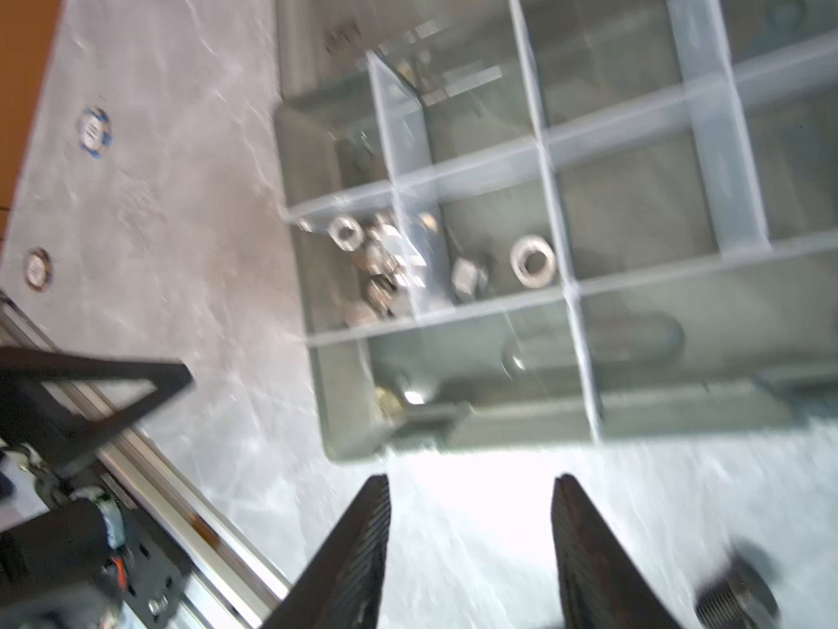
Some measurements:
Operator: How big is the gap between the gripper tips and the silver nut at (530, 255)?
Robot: 0.148 m.
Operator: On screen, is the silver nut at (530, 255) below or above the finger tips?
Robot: Above.
